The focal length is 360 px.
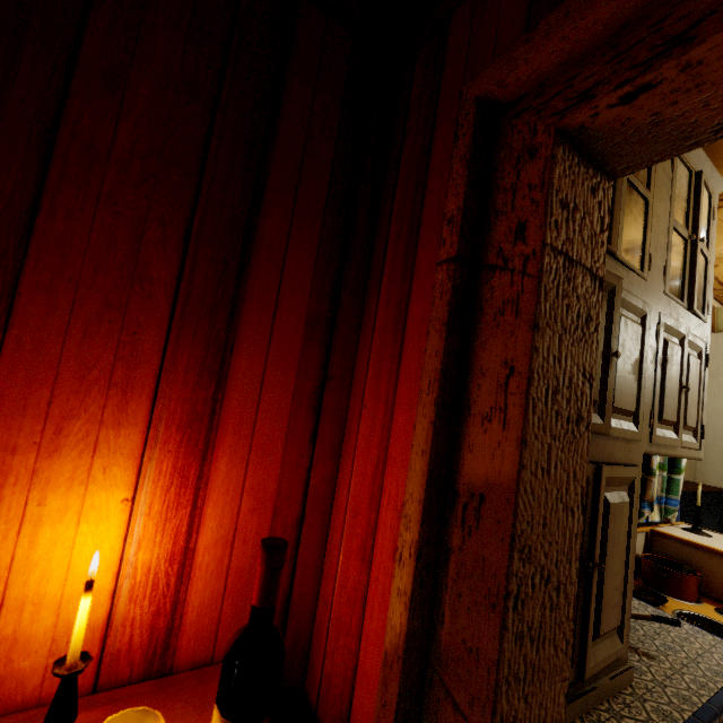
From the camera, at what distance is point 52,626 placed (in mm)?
801

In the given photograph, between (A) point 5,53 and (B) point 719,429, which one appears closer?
(A) point 5,53

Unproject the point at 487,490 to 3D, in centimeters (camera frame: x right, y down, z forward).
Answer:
(22, 23, 63)

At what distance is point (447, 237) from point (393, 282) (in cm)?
36

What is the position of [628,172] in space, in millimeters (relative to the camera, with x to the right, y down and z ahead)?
(547, -388, 741)

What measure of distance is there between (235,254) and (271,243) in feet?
0.38

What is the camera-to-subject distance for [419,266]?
102 centimetres

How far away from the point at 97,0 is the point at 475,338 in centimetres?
117

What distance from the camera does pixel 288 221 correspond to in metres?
1.10

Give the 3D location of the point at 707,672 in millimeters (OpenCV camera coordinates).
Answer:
(1231, 1106, 1285)

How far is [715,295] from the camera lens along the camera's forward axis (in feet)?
10.2

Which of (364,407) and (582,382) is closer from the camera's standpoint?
(582,382)

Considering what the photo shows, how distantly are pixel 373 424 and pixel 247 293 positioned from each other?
1.72ft

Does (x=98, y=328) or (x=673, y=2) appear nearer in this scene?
(x=673, y=2)

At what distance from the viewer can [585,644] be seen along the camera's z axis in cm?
100

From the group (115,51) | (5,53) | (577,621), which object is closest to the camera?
(5,53)

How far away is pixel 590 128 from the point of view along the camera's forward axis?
65 cm

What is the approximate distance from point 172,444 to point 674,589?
104 inches

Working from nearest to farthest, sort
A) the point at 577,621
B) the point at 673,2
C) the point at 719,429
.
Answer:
the point at 673,2
the point at 577,621
the point at 719,429

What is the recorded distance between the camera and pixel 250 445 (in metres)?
1.03

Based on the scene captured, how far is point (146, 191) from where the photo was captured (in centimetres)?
90

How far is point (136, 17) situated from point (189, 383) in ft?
3.00

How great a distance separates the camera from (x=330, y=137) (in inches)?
46.3
